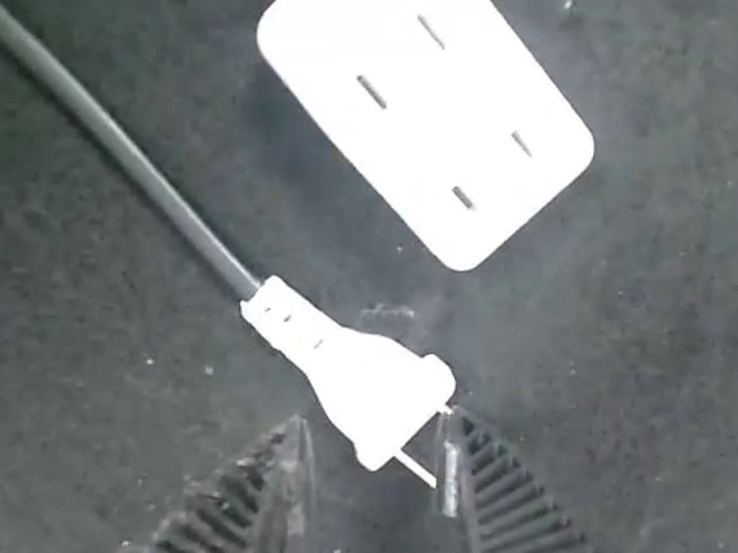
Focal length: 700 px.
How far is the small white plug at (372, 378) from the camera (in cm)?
13.2
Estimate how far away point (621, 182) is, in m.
0.134
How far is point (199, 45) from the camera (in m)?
0.116
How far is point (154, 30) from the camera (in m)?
0.115
